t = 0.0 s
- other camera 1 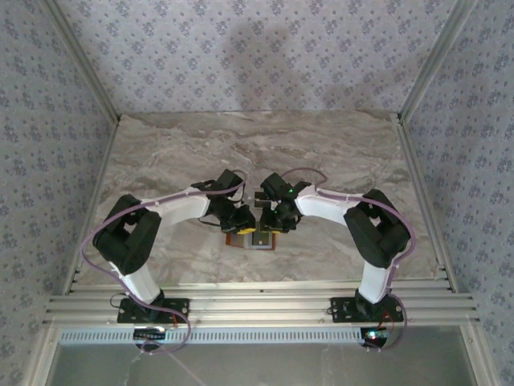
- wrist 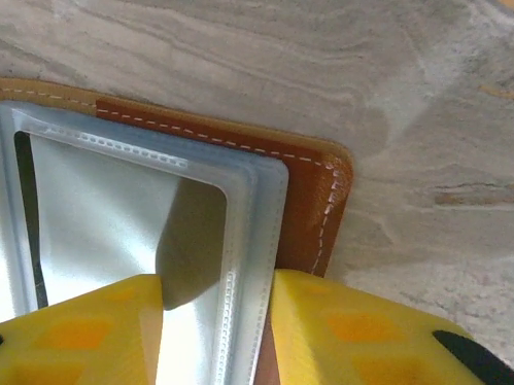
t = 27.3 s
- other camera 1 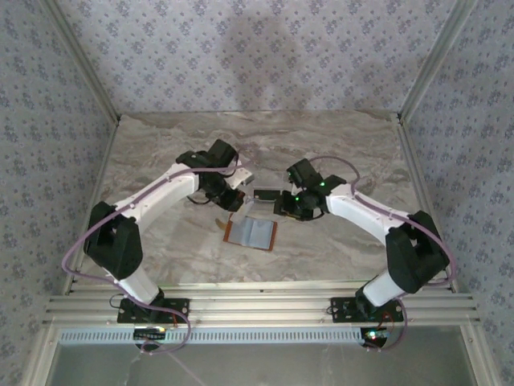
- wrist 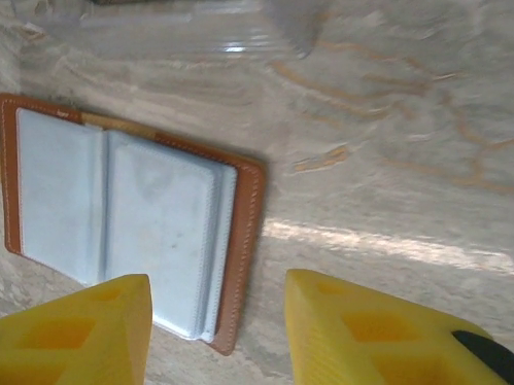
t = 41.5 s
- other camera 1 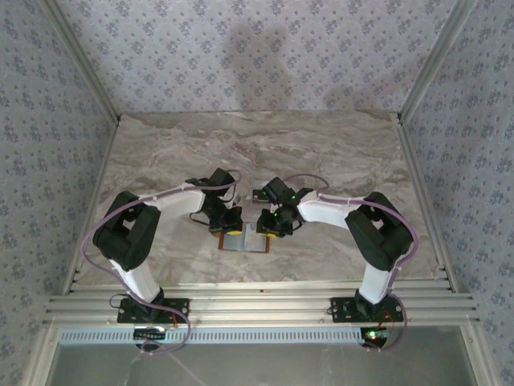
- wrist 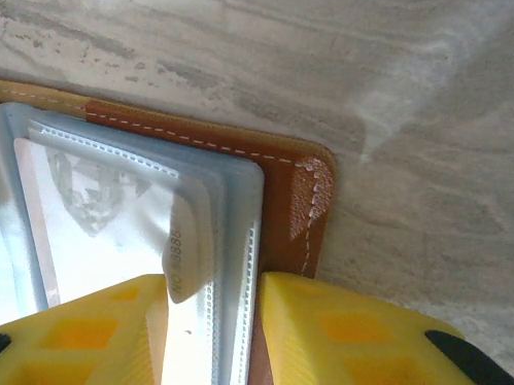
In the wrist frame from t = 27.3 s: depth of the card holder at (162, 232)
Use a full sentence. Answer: Looking through the camera, the card holder at (162, 232) is about 192 mm away.
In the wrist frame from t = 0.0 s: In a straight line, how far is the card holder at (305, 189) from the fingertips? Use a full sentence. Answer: The distance separating the card holder at (305, 189) from the fingertips is 32 mm.
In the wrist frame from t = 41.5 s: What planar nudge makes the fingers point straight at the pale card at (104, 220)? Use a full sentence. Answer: The lateral and vertical move bringing the gripper in line with the pale card at (104, 220) is 28 mm left and 11 mm up.
